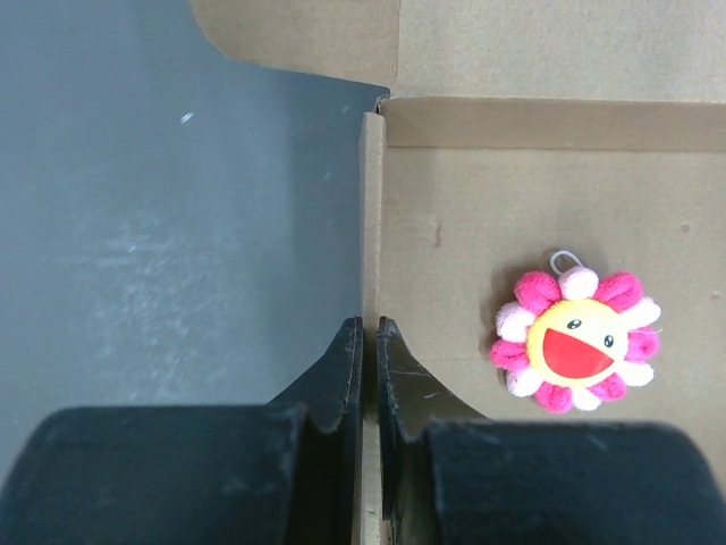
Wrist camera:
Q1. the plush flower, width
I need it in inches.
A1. 2.5 in

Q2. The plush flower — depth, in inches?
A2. It's roughly 6.9 in from the lens.

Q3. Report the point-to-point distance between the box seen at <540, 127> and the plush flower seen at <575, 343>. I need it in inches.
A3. About 3.4 in, straight-line.

